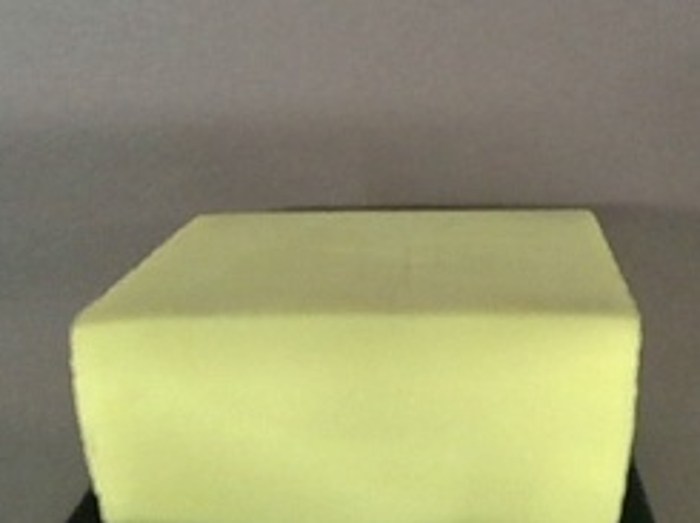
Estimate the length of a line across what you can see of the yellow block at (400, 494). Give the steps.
Actual span ≈ 5.7 cm
Endpoints: (98, 494), (621, 494)
Span in the image = 621 - 98 = 523 px
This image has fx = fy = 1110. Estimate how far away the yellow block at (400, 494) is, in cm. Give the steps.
Distance = focal length · actual span / span in the image = 1110 · 5.7 / 523 = 12.1 cm
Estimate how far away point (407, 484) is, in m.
0.120
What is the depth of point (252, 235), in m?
0.162
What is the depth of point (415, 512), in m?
0.120
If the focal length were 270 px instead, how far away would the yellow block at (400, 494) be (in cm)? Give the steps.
Distance = focal length · actual span / span in the image = 270 · 5.7 / 523 = 2.9 cm
